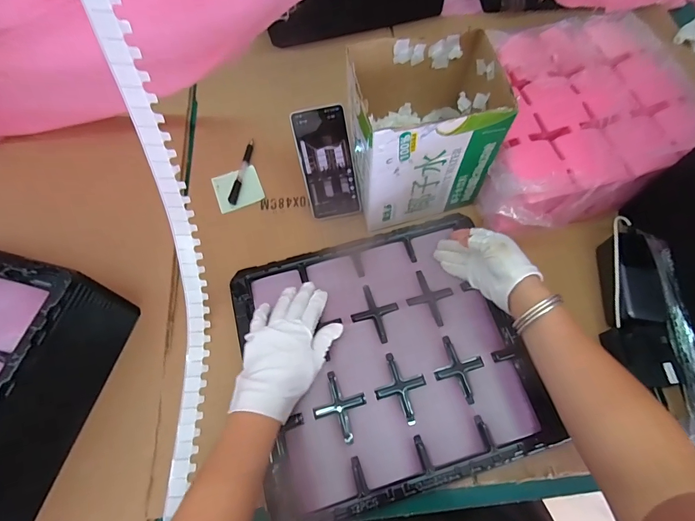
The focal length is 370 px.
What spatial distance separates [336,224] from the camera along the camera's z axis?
1.990 ft

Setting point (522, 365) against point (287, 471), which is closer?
point (287, 471)

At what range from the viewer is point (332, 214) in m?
0.600

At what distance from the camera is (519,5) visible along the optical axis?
2.590 feet

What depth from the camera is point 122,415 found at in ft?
1.627

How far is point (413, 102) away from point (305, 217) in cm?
24.3

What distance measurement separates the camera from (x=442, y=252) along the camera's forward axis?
555mm

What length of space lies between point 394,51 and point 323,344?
0.388m

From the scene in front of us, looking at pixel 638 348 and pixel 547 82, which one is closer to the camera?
pixel 638 348

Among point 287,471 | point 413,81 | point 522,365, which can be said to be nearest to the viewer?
point 287,471

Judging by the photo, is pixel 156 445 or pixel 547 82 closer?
pixel 156 445

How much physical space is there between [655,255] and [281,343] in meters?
0.525

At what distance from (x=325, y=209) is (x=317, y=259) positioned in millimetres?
87

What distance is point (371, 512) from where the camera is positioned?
16.49 inches

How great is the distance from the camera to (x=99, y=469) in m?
0.474

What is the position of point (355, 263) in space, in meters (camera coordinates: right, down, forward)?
(0.012, 0.006, 0.559)

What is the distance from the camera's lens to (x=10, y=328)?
0.423 meters

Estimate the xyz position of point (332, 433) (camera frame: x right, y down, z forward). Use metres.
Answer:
(-0.018, 0.214, 0.452)

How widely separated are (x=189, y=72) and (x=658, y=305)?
0.754 metres

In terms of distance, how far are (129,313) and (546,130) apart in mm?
660

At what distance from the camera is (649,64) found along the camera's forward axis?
0.582m

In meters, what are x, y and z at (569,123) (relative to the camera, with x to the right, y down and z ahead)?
(0.326, -0.200, 0.546)

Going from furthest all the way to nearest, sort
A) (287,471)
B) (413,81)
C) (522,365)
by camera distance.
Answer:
(413,81) > (522,365) > (287,471)
